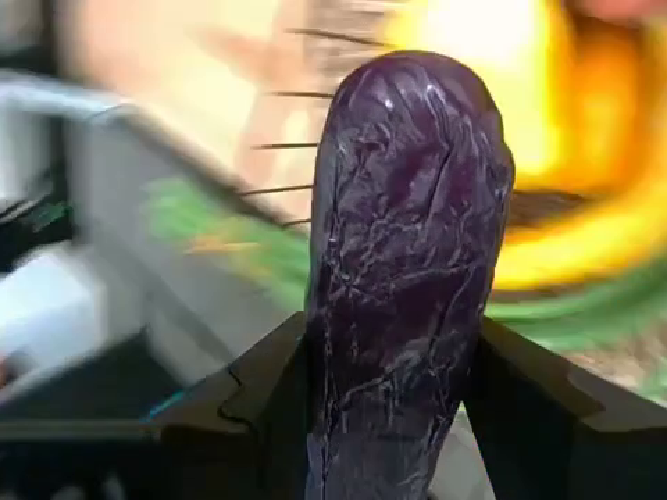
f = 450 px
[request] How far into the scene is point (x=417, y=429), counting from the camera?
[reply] 9.0 centimeters
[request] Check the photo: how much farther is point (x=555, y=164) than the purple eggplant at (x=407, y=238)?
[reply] 11.6 centimeters
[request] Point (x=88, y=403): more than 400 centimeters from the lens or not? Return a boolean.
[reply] false
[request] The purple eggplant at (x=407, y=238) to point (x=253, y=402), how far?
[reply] 3.6 centimeters
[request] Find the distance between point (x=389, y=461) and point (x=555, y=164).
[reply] 15.5 centimeters
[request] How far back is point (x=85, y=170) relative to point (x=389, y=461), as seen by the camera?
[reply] 57.4 centimeters
